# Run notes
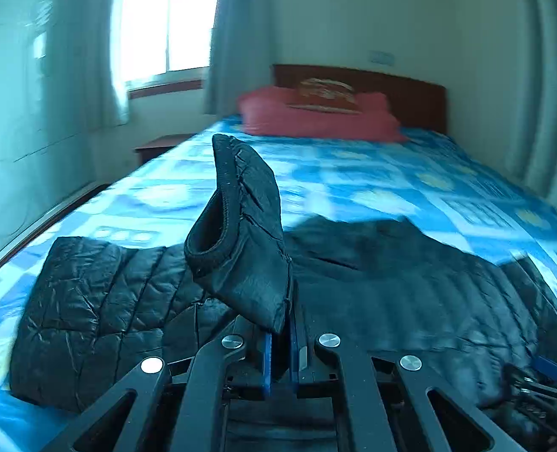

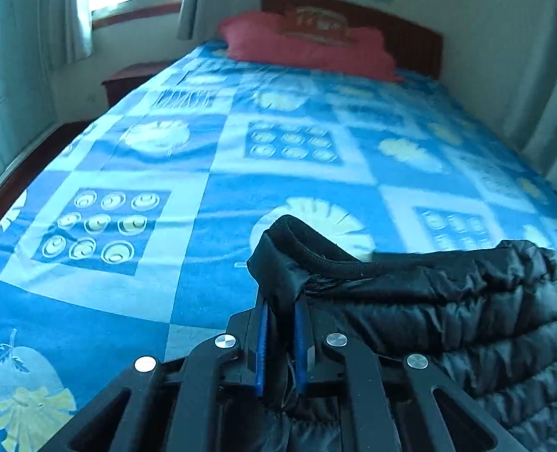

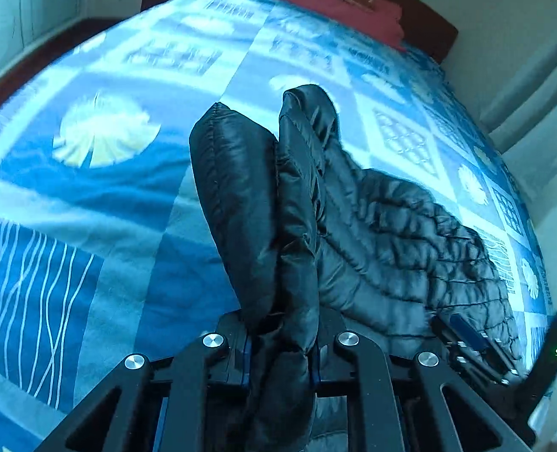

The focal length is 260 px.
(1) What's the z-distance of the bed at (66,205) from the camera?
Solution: 186 millimetres.
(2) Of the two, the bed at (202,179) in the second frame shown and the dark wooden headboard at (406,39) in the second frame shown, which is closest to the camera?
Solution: The bed.
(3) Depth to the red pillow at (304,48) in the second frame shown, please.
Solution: 900 millimetres.
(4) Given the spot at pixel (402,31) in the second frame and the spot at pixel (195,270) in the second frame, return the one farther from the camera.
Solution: The spot at pixel (402,31) in the second frame.
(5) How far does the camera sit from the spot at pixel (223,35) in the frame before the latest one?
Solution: 1015 millimetres.
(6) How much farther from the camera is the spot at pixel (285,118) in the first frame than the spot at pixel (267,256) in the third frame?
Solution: 1057 millimetres.
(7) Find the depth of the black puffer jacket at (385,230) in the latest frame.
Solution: 277 millimetres.
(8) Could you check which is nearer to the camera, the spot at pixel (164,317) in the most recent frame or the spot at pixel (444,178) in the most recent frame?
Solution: The spot at pixel (164,317) in the most recent frame.
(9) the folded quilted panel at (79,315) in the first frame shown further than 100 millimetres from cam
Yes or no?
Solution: Yes.
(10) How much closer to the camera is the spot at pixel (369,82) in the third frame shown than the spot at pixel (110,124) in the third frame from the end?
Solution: 997 millimetres.
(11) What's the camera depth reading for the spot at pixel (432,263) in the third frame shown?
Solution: 282 millimetres.
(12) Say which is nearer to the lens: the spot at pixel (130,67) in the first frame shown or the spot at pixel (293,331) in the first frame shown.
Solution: The spot at pixel (293,331) in the first frame shown.
